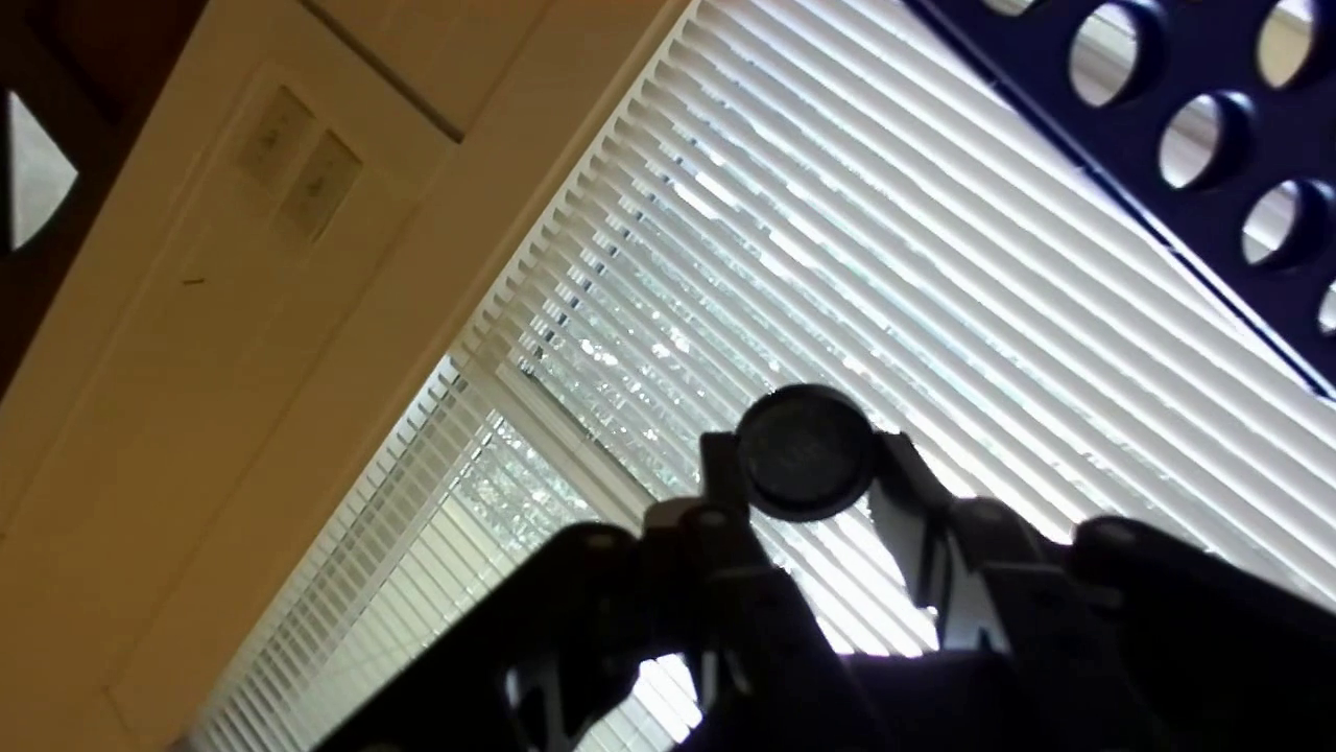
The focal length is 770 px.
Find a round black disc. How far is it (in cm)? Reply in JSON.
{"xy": [804, 451], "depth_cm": 17.1}
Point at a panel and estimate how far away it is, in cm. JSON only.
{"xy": [1215, 214], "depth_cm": 19.7}
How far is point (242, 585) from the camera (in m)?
0.895
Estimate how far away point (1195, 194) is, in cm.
19.6
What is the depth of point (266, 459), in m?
0.883
